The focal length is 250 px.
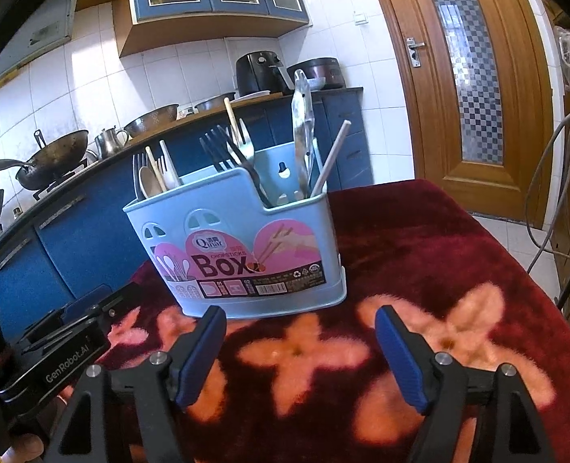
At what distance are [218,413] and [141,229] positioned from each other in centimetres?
17.8

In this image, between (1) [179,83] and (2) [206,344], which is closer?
(2) [206,344]

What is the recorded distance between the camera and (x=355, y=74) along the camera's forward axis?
4.138 feet

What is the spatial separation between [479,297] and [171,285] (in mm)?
306

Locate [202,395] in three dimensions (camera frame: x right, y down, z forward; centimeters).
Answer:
(-6.7, 12.7, 15.6)

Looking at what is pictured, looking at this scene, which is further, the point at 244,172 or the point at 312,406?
the point at 244,172

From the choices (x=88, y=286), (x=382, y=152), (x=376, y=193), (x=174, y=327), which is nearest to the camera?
(x=174, y=327)

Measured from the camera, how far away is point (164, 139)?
0.618 meters

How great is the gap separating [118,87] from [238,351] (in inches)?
49.86

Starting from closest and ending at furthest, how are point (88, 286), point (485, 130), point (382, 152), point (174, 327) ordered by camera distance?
point (174, 327)
point (88, 286)
point (485, 130)
point (382, 152)

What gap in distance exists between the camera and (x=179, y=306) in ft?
0.909

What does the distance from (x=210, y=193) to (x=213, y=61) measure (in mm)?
1411

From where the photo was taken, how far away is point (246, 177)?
17.0 centimetres

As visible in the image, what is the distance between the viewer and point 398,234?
0.292 m

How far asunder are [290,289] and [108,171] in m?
0.604

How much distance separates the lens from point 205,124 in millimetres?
702

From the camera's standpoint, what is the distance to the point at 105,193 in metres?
0.526

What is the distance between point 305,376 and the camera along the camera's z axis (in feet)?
0.514

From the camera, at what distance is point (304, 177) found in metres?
0.214

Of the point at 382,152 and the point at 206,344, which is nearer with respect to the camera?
the point at 206,344

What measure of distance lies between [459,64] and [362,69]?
591 mm

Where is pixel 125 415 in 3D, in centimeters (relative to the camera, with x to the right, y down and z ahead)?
(-14.7, 15.9, 13.9)

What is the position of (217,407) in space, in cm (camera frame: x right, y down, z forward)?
(-5.2, 12.8, 14.4)
